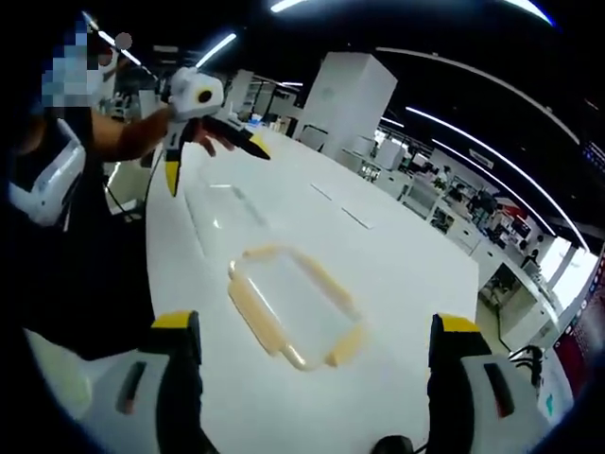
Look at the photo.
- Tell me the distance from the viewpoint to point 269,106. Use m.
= 5.203
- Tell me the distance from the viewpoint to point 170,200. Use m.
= 0.368
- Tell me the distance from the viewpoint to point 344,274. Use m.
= 0.380
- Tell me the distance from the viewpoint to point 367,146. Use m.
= 2.731
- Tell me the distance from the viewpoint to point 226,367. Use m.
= 0.166
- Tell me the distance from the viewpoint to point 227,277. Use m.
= 0.275
